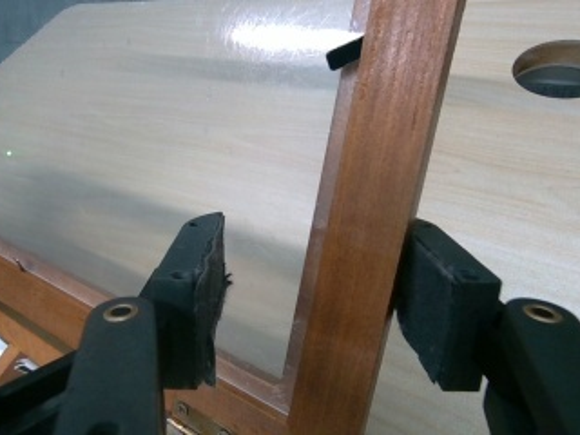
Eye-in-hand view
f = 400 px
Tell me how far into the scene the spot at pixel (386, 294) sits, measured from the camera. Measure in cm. 8.4 cm
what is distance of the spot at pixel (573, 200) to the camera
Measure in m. 0.179 m
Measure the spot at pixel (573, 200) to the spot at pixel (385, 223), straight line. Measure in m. 0.142 m
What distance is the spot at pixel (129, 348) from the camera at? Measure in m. 0.059 m
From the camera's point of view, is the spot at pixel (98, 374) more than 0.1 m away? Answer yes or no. no
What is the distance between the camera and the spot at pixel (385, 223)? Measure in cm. 8.4 cm
